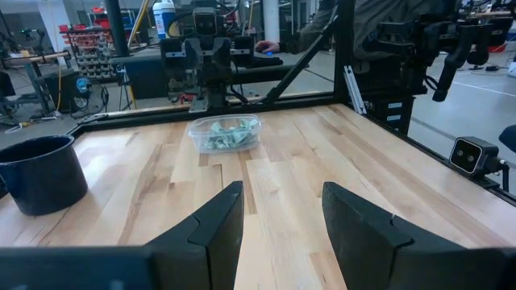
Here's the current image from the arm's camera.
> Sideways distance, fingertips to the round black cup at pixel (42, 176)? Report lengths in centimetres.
Looks like 31.7 cm to the left.
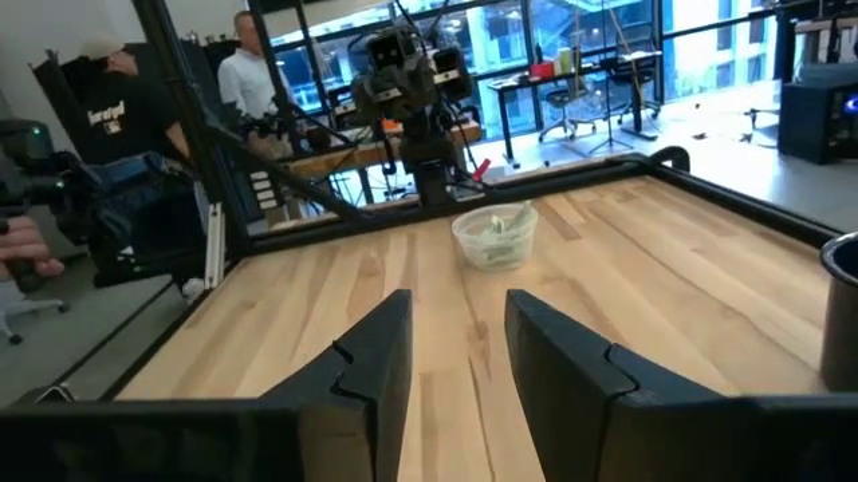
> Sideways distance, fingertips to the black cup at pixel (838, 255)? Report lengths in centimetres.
Looks like 24.8 cm to the right.
